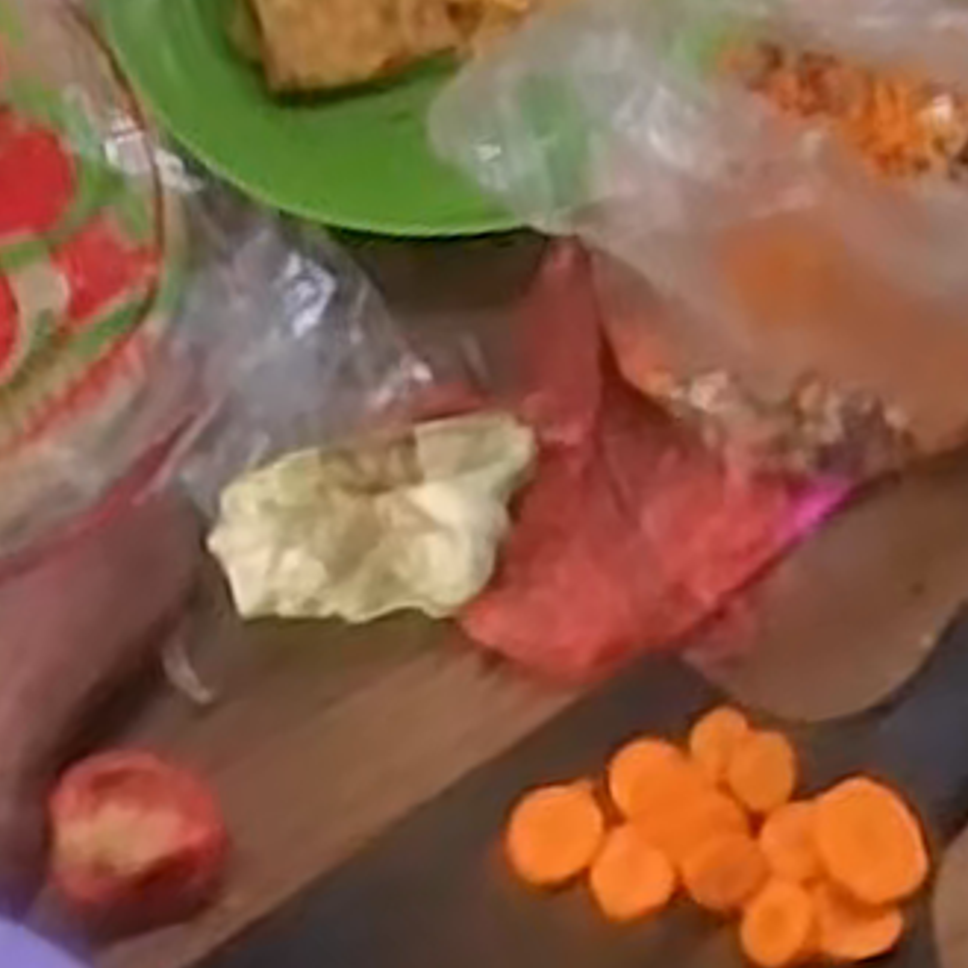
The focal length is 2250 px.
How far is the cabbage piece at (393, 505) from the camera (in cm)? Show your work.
Edge pixels: (208, 536), (522, 486)
Actual size ≈ 9.1 cm
Apparent size = √((522 − 208)² + (536 − 486)²) = 318 px
Depth = focal length × actual size ÷ apparent size = 2250 × 9.1 ÷ 318 = 64.4 cm
